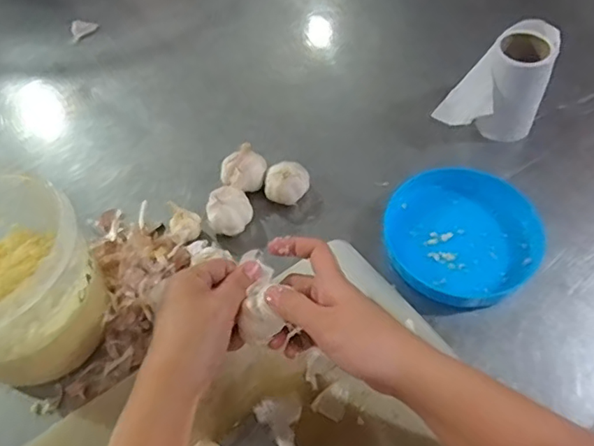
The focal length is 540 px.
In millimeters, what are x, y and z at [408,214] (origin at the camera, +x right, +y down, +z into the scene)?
(109, -9, 535)

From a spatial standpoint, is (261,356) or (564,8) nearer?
(261,356)

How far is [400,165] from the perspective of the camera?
57.8 cm

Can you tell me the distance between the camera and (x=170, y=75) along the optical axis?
690 millimetres

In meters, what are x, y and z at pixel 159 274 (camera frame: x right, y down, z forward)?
(-0.125, 0.047, 0.493)

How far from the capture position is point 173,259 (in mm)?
502

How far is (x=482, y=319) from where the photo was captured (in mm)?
475

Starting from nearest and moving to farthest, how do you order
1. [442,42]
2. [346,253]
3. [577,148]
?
[346,253] < [577,148] < [442,42]

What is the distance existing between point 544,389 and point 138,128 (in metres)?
0.504

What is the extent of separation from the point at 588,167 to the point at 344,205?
260mm

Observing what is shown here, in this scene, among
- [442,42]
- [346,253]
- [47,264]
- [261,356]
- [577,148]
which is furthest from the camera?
[442,42]

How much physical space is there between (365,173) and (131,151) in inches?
10.64

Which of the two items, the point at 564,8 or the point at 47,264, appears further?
the point at 564,8

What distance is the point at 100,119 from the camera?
2.131 feet

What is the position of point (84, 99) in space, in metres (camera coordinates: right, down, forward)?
(-0.261, -0.151, 0.664)

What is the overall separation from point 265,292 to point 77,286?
151mm

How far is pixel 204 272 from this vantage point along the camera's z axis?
399 mm

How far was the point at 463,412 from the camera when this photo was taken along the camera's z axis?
0.340m

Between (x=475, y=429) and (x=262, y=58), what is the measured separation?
0.518 m

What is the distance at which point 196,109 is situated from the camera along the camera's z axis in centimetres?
66.4

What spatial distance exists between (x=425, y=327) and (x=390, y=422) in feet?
0.292

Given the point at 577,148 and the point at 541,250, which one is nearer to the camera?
the point at 541,250

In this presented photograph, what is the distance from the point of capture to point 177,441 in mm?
329
